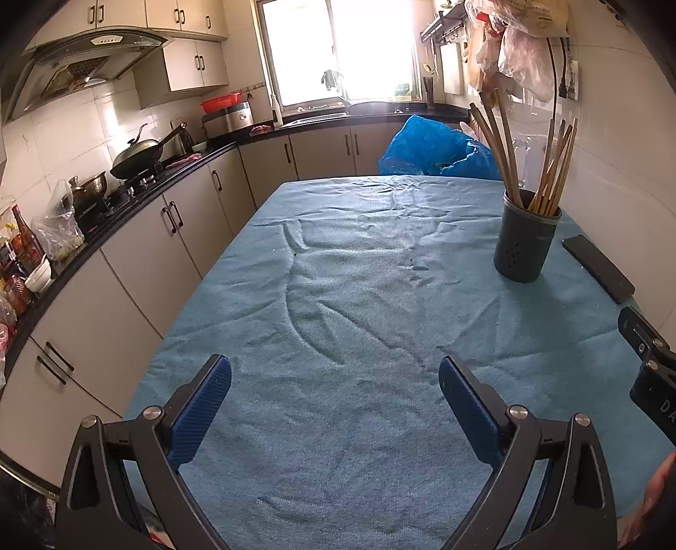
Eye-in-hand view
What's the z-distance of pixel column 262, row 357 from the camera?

9.7 in

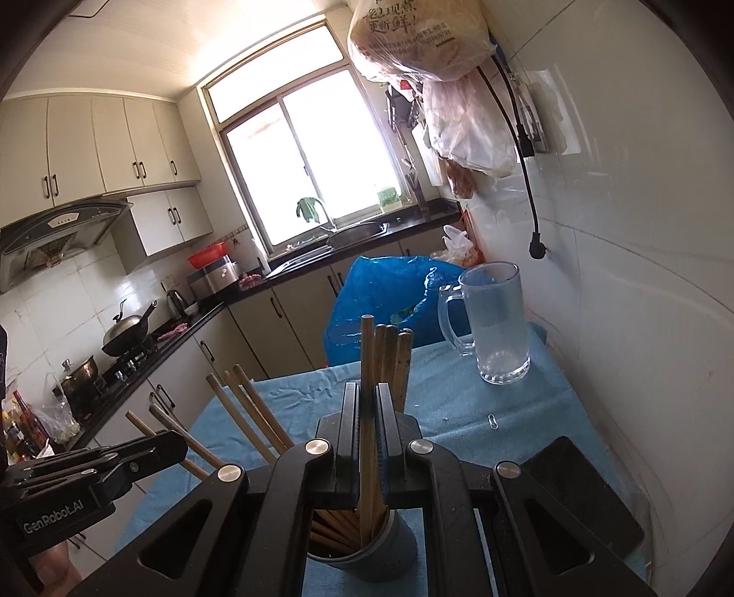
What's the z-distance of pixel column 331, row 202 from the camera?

74.2 in

